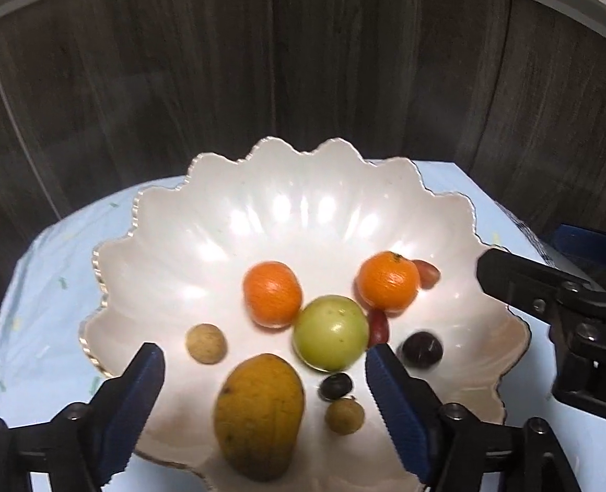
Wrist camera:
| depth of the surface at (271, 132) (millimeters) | 624 |
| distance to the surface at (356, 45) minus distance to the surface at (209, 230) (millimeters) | 152 |
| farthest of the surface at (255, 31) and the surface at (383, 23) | surface at (255, 31) |
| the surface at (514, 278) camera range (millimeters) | 98 |
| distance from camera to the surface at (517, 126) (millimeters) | 323 |
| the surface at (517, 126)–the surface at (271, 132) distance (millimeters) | 460 |
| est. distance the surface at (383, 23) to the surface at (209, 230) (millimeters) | 370 |
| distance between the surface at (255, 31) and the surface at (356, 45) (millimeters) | 177 |
